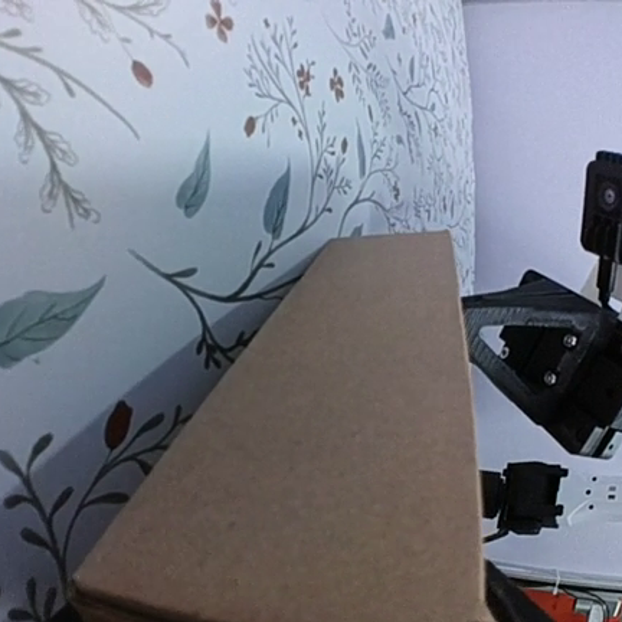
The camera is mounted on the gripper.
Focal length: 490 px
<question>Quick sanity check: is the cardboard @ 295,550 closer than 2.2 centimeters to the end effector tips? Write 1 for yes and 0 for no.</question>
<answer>0</answer>
